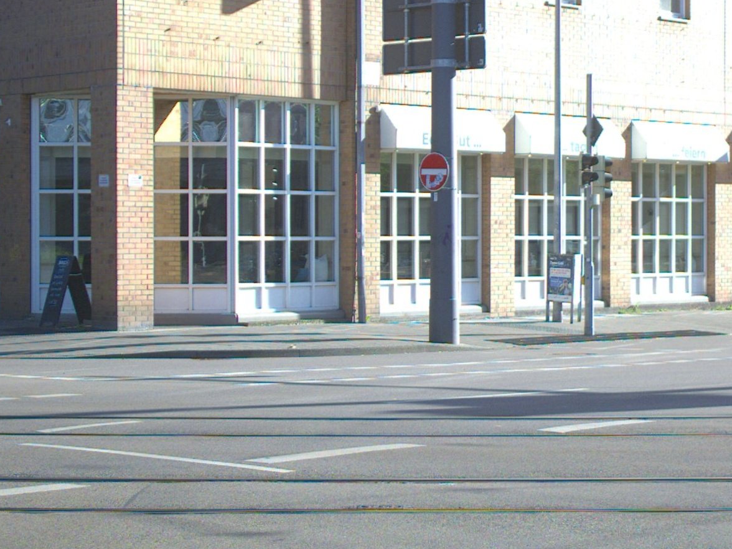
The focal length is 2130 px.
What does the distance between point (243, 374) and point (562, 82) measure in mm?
18392

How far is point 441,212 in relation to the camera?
129ft

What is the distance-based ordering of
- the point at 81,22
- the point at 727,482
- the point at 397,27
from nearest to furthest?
the point at 727,482 → the point at 81,22 → the point at 397,27

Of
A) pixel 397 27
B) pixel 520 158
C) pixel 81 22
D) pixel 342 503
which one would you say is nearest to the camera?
pixel 342 503

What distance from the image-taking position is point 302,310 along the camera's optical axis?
36852mm

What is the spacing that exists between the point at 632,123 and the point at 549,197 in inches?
113

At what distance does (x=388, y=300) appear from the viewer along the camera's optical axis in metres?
37.9

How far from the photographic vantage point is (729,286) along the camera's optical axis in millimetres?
46250

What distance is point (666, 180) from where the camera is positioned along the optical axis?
4728cm

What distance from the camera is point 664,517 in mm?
11475

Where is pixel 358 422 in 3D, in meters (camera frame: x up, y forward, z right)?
(-1.19, 17.35, -0.06)

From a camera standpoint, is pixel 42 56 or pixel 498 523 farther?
pixel 42 56

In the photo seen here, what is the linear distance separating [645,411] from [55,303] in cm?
1950

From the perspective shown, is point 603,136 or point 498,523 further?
point 603,136

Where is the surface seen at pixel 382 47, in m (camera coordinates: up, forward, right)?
(3.99, 37.74, 0.30)

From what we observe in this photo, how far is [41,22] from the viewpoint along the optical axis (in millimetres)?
35957

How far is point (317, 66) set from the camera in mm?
36702

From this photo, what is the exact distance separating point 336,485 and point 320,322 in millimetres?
23653

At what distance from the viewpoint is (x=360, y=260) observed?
124 feet

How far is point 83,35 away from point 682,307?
1543cm

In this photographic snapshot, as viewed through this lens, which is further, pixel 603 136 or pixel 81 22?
pixel 603 136

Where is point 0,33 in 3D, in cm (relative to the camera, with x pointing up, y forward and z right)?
(413, 3696, -630)

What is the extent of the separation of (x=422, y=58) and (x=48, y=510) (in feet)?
75.9
